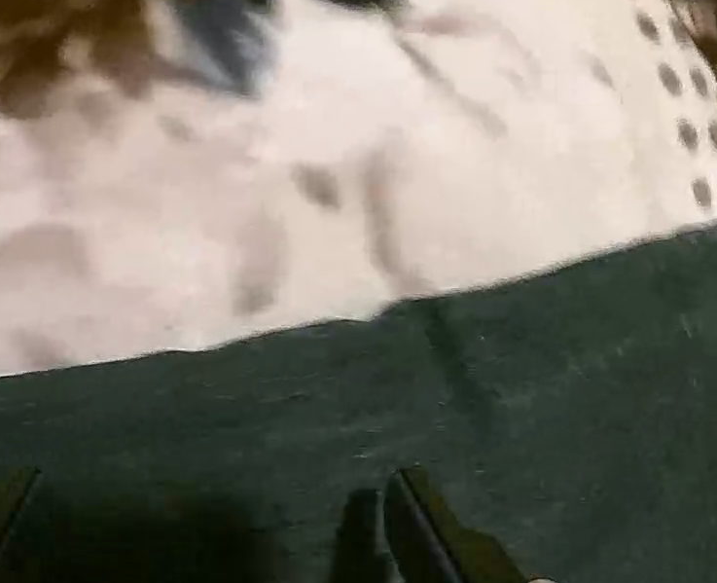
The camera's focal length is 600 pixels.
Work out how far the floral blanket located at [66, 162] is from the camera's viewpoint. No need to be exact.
6 inches

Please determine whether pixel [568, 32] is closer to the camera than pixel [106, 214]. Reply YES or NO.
NO

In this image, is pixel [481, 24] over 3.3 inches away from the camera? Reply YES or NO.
YES

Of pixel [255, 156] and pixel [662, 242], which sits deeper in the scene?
pixel [662, 242]

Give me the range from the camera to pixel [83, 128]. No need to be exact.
6 inches

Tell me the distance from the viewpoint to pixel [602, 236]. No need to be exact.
7 inches

